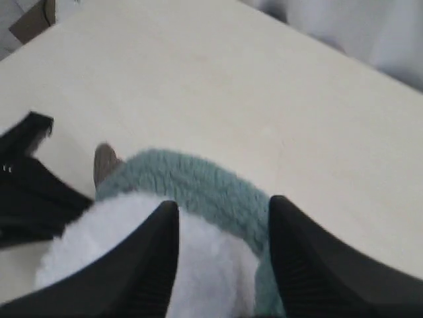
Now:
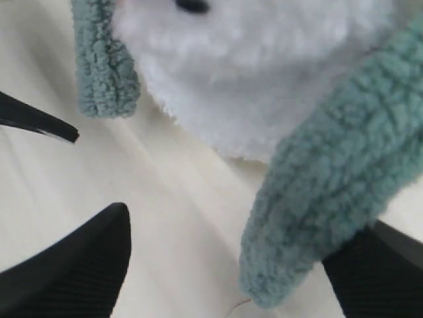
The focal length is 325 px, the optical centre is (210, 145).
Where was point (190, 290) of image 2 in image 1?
out of view
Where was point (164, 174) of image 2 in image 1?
out of view
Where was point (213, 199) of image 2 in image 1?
out of view
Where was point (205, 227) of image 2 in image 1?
out of view
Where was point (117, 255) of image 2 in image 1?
on the gripper
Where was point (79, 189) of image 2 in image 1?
out of view
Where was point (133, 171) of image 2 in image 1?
out of view
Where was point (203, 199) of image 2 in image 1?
out of view
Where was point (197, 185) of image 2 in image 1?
out of view
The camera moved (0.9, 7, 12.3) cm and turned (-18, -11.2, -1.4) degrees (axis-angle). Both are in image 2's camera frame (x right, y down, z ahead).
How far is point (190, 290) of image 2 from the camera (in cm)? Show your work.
In image 1: out of view, so can't triangulate
Estimated depth: about 20.7 cm
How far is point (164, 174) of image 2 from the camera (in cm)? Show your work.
In image 1: out of view, so can't triangulate
Estimated depth: about 22.6 cm
